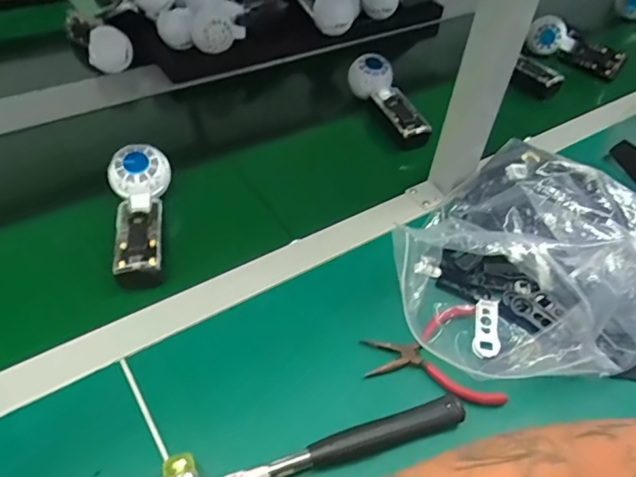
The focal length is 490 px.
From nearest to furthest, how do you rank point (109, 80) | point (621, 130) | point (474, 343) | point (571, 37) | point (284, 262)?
point (474, 343) < point (284, 262) < point (621, 130) < point (109, 80) < point (571, 37)

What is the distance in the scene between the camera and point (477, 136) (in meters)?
0.561

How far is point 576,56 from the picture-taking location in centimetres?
87.3

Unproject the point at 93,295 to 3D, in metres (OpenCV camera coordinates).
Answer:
(-0.275, 0.070, 0.601)

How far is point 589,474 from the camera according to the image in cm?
27.0

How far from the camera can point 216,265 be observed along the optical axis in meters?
0.602

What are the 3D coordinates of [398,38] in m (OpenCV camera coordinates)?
(0.152, -0.374, 0.924)

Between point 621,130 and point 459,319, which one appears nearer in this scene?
point 459,319

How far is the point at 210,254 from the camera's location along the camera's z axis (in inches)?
23.63

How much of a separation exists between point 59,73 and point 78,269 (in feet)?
1.438

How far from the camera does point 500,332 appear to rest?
46.8 centimetres

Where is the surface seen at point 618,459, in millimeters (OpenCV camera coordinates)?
(167, 123, 274)

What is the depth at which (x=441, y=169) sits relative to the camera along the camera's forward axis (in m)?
0.596

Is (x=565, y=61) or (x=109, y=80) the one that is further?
(x=565, y=61)

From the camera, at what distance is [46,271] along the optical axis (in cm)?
58.5

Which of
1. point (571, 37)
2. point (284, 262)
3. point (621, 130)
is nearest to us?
point (284, 262)

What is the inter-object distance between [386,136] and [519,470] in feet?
1.616

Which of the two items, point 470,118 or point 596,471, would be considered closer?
point 596,471

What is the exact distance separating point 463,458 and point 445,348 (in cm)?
15.9

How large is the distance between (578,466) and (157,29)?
2.592ft

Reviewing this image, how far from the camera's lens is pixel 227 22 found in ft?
2.434

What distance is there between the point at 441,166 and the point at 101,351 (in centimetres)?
42.2

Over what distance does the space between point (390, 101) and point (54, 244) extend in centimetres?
47.4
